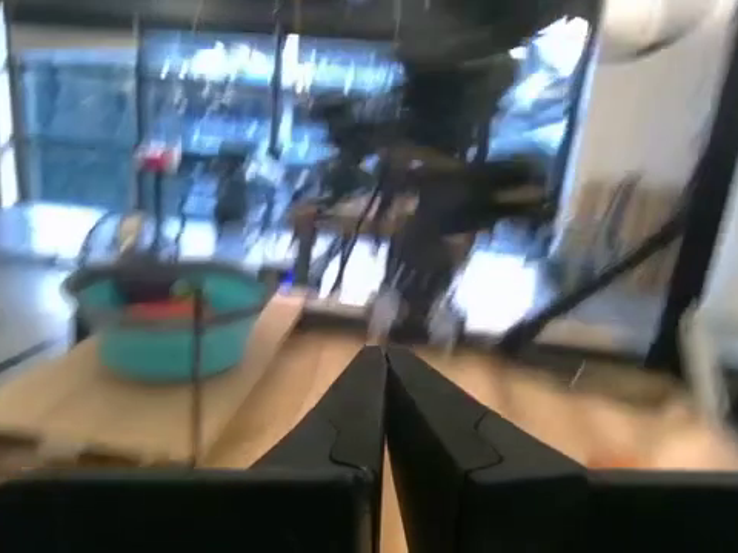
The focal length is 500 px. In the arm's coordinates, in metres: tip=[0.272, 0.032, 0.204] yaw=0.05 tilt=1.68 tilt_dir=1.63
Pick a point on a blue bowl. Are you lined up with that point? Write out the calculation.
Blue bowl: at (165, 314)
Spot straight below the gripper: below the picture
Offset right in the picture: about -0.149 m
Offset up in the picture: about 0.282 m
Picture right, in the arm's axes = (cos(yaw), sin(yaw)) = (cos(0.05), sin(0.05)) = (0.999, 0.050)
Picture up, in the arm's axes = (-sin(yaw), cos(yaw)) = (-0.050, 0.999)
Move = offset right * picture right + offset up * picture up = -0.149 * (0.999, 0.050) + 0.282 * (-0.050, 0.999) = (-0.163, 0.274) m
New position = tip + move = (0.272, 0.032) + (-0.163, 0.274) = (0.109, 0.306) m
Length of the move = sqrt((-0.163)^2 + 0.274^2) = 0.319 m
Lined up (within 0.02 m)? 0.319 >= 0.02, so no
